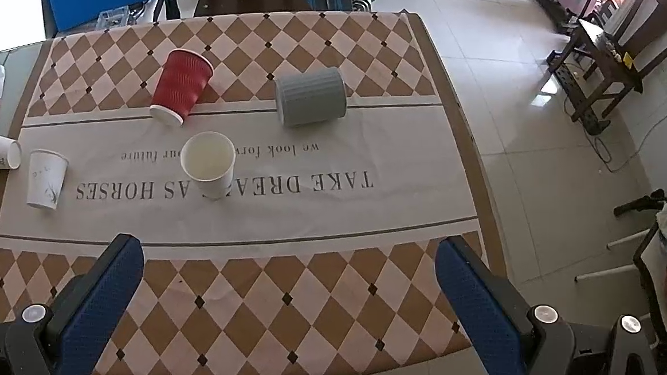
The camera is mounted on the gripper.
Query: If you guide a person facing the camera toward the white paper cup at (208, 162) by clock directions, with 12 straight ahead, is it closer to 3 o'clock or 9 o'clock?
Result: 3 o'clock
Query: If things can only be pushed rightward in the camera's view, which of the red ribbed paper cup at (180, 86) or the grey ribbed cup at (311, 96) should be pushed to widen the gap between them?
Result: the grey ribbed cup
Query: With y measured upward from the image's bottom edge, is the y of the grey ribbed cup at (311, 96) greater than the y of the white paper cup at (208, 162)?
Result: yes
